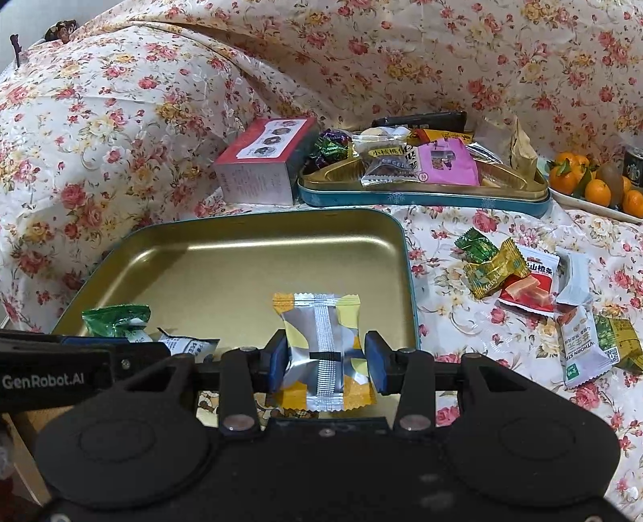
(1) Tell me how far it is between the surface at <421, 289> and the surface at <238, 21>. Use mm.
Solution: That's roughly 436 millimeters.
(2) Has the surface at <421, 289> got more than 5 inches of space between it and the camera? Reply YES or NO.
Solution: YES
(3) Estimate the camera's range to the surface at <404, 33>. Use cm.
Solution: Depth: 30.1 centimeters.
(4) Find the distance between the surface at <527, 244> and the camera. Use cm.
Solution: That's 25.3 centimeters.
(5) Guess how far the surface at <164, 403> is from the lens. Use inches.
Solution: Estimated at 2.2 inches.
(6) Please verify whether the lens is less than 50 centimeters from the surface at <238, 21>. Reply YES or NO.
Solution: YES
